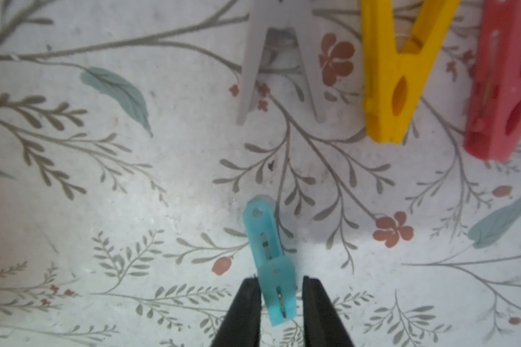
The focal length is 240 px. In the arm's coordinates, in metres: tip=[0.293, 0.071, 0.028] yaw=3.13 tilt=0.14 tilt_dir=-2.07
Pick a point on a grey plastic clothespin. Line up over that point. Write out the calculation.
Grey plastic clothespin: pixel (282, 7)
Spot straight below the gripper: (281, 287)
Error right in the image ≈ 0.000 m
Error up in the image ≈ 0.093 m
Image right, in the arm's axes = (cos(yaw), sin(yaw)) = (cos(3.13), sin(3.13)) = (-1.000, 0.012)
Image up, in the arm's axes = (-sin(yaw), cos(yaw)) = (-0.012, -1.000)
Move = error right × image right + error up × image up = 0.000 × (-1.000, 0.012) + 0.093 × (-0.012, -1.000) = (-0.001, -0.093) m
Goal = tip + move = (0.293, 0.071) + (-0.001, -0.093) = (0.292, -0.022) m
Distance to move = √((-0.001)² + (-0.093)²) = 0.093 m
Lined up to begin with (within 0.02 m)? 0.093 ≥ 0.02, so no
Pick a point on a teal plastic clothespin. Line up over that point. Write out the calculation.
Teal plastic clothespin: pixel (275, 282)
Spot straight below the gripper: (281, 287)
Error right in the image ≈ -0.002 m
Error up in the image ≈ 0.003 m
Image right, in the arm's axes = (cos(yaw), sin(yaw)) = (cos(3.13), sin(3.13)) = (-1.000, 0.012)
Image up, in the arm's axes = (-sin(yaw), cos(yaw)) = (-0.012, -1.000)
Move = error right × image right + error up × image up = -0.002 × (-1.000, 0.012) + 0.003 × (-0.012, -1.000) = (0.002, -0.003) m
Goal = tip + move = (0.293, 0.071) + (0.002, -0.003) = (0.295, 0.068) m
Distance to move = √(0.002² + (-0.003)²) = 0.004 m
Lined up to begin with (within 0.02 m)? 0.004 < 0.02, so yes
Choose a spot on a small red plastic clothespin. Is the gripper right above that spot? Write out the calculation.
Small red plastic clothespin: pixel (517, 72)
Spot straight below the gripper: (281, 287)
Error right in the image ≈ 0.076 m
Error up in the image ≈ 0.077 m
Image right, in the arm's axes = (cos(yaw), sin(yaw)) = (cos(3.13), sin(3.13)) = (-1.000, 0.012)
Image up, in the arm's axes = (-sin(yaw), cos(yaw)) = (-0.012, -1.000)
Move = error right × image right + error up × image up = 0.076 × (-1.000, 0.012) + 0.077 × (-0.012, -1.000) = (-0.077, -0.076) m
Goal = tip + move = (0.293, 0.071) + (-0.077, -0.076) = (0.216, -0.005) m
Distance to move = √((-0.077)² + (-0.076)²) = 0.108 m
Lined up (within 0.02 m)? 0.108 ≥ 0.02, so no
